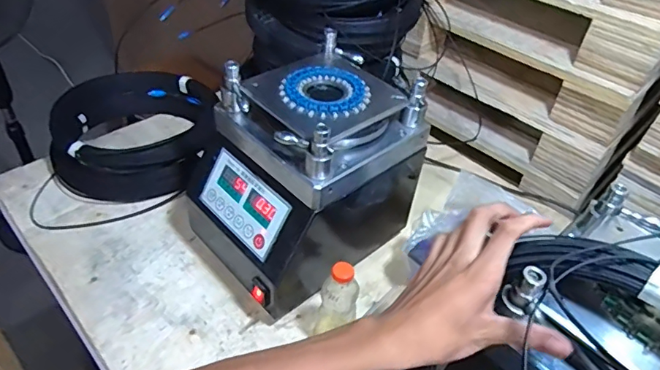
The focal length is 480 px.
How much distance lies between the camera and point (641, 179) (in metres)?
0.876

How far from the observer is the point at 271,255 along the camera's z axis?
2.021ft

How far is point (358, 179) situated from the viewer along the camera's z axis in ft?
2.018

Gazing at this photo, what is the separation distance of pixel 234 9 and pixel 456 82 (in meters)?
0.674

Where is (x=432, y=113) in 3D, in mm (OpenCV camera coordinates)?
(255, -179, 1205)

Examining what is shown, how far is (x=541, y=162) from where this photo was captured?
1.034 meters

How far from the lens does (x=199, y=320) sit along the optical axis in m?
0.686

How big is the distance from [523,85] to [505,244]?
29.63 inches

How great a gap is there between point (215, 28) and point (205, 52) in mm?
103

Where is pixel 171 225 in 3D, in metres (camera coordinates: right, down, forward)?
(-0.265, 0.068, 0.808)

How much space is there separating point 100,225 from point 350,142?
0.464 meters

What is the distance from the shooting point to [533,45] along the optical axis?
932 mm

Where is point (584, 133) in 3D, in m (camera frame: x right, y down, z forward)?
(0.492, -0.100, 0.934)

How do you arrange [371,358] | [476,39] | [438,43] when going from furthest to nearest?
[438,43], [476,39], [371,358]

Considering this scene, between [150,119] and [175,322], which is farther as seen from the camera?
[150,119]

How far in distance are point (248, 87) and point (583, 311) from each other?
0.466 m

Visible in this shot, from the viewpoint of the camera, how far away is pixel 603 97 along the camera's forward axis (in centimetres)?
87.5

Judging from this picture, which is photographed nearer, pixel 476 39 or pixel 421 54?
pixel 476 39

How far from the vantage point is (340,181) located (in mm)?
589

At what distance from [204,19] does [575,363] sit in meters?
1.281

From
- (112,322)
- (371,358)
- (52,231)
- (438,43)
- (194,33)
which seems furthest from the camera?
(194,33)

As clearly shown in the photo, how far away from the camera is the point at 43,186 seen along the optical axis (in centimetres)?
85.2

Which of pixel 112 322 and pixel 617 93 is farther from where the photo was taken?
pixel 617 93
